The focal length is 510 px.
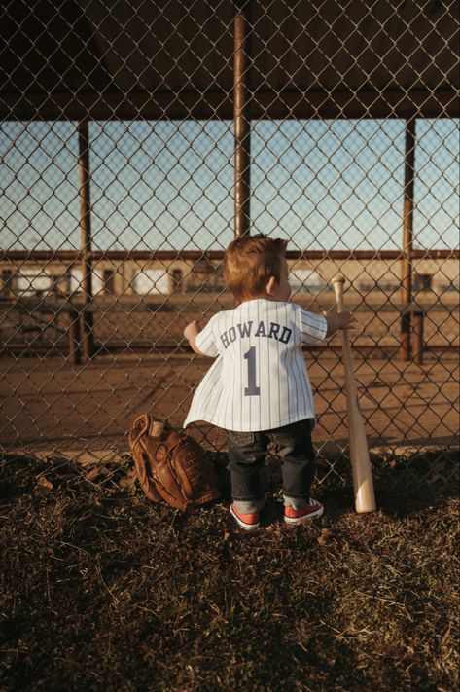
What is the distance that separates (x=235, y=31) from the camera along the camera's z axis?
2355 millimetres

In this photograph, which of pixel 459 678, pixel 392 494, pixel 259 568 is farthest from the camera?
pixel 392 494

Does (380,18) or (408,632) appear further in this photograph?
(380,18)

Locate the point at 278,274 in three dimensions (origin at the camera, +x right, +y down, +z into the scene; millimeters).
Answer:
(184, -269, 1945)

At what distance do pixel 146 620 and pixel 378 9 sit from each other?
12.1ft

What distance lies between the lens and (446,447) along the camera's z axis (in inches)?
100

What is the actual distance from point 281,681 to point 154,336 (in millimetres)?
7265

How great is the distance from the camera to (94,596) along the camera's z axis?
168 cm

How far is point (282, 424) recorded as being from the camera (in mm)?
1855

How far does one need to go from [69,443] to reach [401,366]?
370 centimetres

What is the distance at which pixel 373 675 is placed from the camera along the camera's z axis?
1.36 meters

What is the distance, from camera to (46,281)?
1467cm

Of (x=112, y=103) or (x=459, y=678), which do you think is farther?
(x=112, y=103)

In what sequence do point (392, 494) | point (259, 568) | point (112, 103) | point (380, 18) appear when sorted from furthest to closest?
point (112, 103) → point (380, 18) → point (392, 494) → point (259, 568)

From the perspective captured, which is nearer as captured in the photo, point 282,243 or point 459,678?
point 459,678

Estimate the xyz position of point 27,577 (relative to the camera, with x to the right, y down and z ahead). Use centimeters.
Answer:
(-69, 78, 174)

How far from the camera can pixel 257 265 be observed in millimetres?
1911

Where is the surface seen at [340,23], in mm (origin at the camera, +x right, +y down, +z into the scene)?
(776, -2254, 3594)

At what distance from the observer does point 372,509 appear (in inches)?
79.4

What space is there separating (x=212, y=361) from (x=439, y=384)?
2224 mm

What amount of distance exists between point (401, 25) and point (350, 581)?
11.9 ft

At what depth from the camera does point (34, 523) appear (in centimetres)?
200

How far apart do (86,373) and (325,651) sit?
3851 mm
